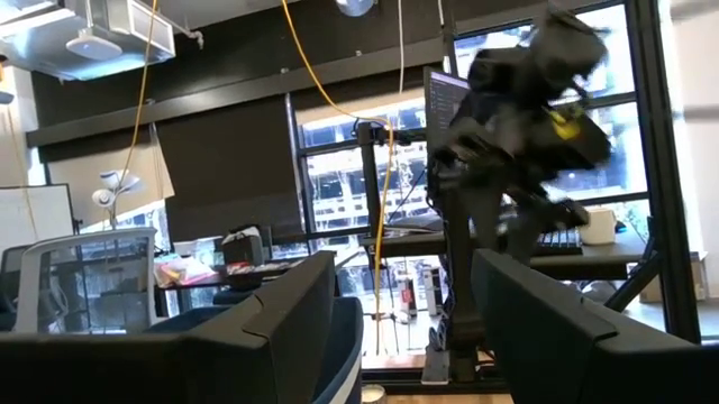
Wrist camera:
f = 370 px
From the camera's point of view, is the point at (197, 94) or the point at (81, 292) farther away?
The point at (197, 94)
Find the depth of the point at (272, 285). Answer in mm.
Around 80 mm
Which is closer: the point at (176, 301), the point at (674, 360)?
The point at (674, 360)
The point at (447, 83) or the point at (111, 80): which one is nearer the camera?
The point at (447, 83)
Using depth, how far is the point at (111, 80) from the point at (176, 301)? Answer in mm.
Around 2192 mm
